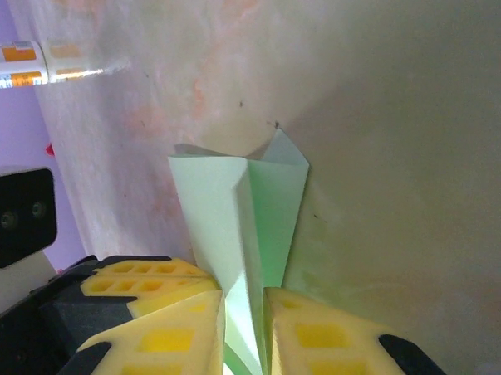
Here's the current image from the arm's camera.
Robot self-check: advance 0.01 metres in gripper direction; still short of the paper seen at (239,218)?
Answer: yes
